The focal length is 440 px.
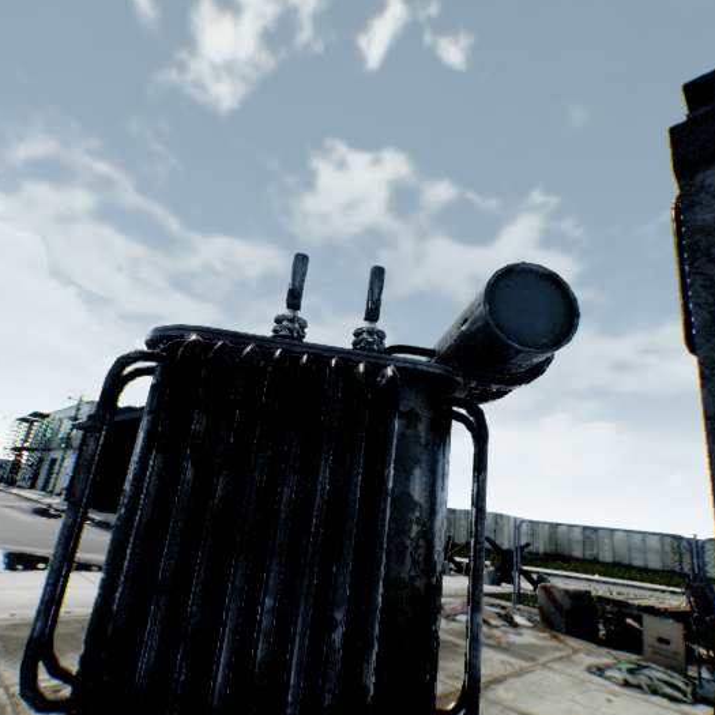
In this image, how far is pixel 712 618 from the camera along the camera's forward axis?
25.9 ft

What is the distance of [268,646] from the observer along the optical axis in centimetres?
236

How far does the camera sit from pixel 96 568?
953cm

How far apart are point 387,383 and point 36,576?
26.4 ft

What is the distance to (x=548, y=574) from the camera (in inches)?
982

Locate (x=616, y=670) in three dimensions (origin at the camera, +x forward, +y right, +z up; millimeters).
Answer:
(6274, 3830, -4673)

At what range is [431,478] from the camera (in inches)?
134

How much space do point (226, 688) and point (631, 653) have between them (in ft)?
27.6

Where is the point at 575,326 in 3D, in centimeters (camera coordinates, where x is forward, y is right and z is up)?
(360, 175, 23)

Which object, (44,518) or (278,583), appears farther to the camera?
(44,518)

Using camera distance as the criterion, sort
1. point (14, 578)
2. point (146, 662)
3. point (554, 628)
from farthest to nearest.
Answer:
1. point (554, 628)
2. point (14, 578)
3. point (146, 662)

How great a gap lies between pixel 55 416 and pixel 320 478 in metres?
62.0

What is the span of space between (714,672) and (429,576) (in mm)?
5817

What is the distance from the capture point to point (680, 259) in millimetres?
5801

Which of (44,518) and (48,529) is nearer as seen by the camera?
(48,529)

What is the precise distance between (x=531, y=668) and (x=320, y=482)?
543 centimetres

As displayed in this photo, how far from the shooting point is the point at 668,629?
652cm

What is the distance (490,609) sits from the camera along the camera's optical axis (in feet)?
33.0

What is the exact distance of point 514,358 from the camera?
3613mm

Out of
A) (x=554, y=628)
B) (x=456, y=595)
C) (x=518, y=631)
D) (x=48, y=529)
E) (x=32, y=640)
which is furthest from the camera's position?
(x=48, y=529)

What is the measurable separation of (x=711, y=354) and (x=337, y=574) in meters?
2.13

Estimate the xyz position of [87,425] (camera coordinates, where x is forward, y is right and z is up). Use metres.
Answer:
(30.62, -19.59, -5.05)
